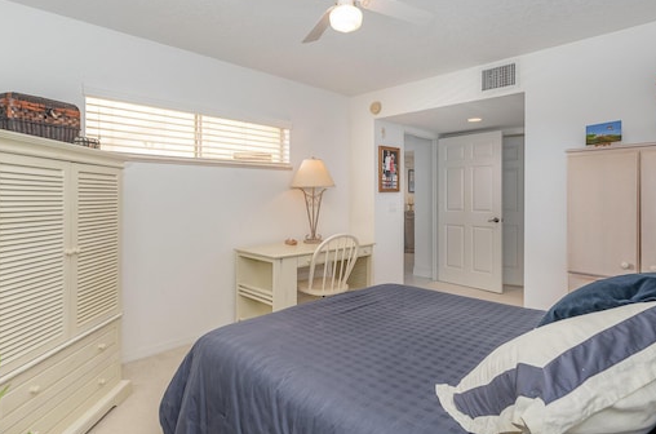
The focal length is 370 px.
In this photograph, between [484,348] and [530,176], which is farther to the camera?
[530,176]

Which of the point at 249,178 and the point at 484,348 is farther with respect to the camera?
the point at 249,178

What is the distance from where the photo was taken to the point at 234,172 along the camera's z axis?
328cm

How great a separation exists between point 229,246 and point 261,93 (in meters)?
1.43

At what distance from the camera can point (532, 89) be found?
2.91 m

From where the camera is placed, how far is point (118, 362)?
229 cm

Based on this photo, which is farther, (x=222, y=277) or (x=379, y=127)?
(x=379, y=127)

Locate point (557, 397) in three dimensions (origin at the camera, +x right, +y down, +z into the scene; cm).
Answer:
(43, 33, 70)

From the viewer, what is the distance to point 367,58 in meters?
3.02

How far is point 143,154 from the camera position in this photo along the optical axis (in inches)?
108

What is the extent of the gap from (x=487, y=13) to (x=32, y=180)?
2.64m

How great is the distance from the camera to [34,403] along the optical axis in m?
1.68

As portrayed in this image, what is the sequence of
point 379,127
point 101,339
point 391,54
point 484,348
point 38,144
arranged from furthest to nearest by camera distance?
1. point 379,127
2. point 391,54
3. point 101,339
4. point 38,144
5. point 484,348

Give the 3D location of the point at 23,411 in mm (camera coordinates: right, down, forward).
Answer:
(-1277, 811, 1634)

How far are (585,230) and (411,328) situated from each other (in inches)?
60.6

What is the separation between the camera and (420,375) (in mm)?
1159

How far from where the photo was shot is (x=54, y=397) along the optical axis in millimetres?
1791

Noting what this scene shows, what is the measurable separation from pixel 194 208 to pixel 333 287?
1.30 m

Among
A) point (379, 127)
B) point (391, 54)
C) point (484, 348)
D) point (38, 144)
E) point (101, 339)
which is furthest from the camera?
point (379, 127)

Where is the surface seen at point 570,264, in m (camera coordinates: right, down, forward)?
(1.57, 0.30, 2.40)

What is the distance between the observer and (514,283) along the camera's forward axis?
4720mm

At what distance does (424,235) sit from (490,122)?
1.79 m

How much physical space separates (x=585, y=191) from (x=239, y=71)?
2833mm
